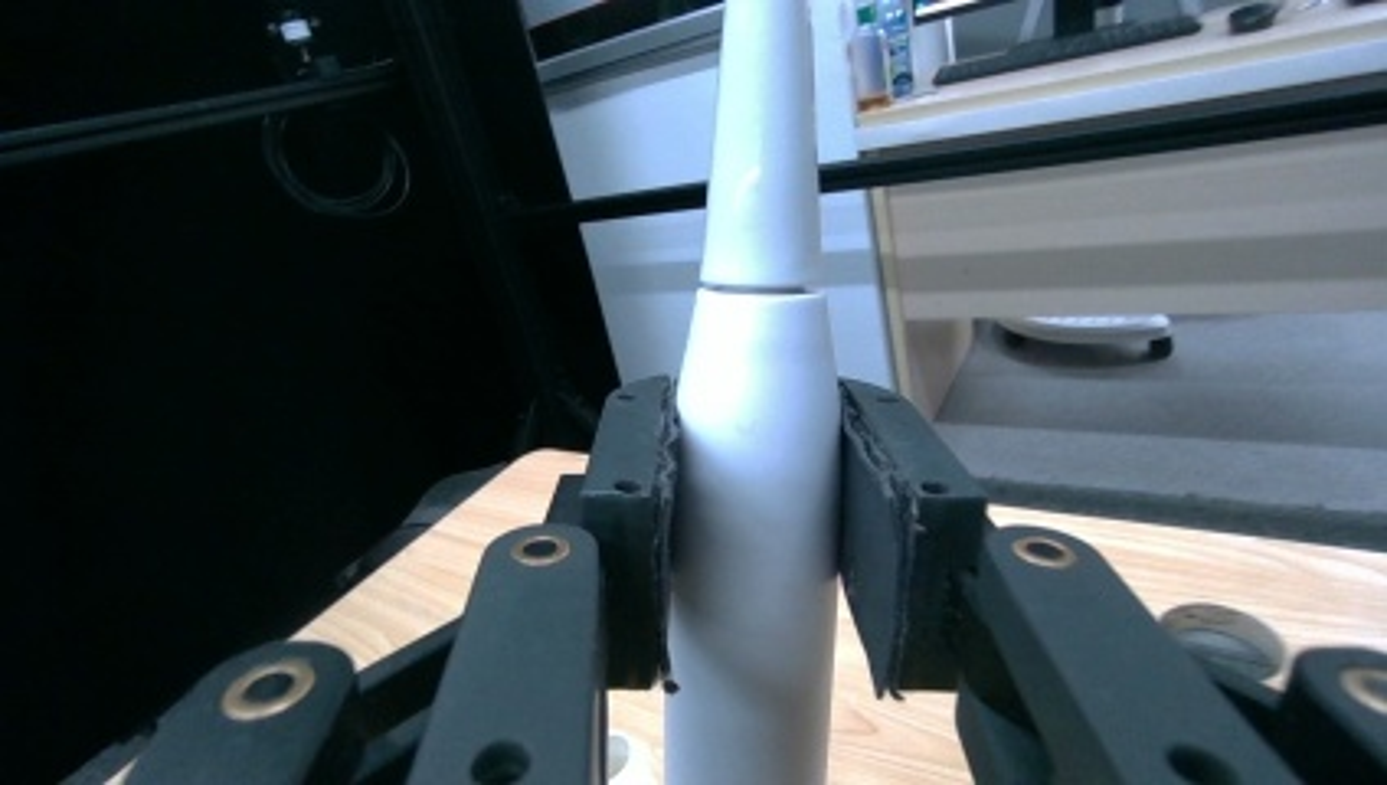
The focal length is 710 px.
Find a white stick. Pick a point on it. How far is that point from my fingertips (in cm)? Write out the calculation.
Where the fingertips would meet: at (748, 433), depth ≈ 11.2 cm
White stick: at (754, 613), depth ≈ 9.4 cm
Forward = object depth − fingertip depth = 9.4 − 11.2 = -1.8 cm
Right of the fingertips ≈ -0.1 cm
Down from the fingertips ≈ 2.3 cm
Straight-line distance = √(forward² + right² + down²) = √((-1.8)² + (-0.1)² + 2.3²) = 2.9 cm
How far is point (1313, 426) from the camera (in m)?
1.249
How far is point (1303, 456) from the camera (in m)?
1.191
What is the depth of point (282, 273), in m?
1.216
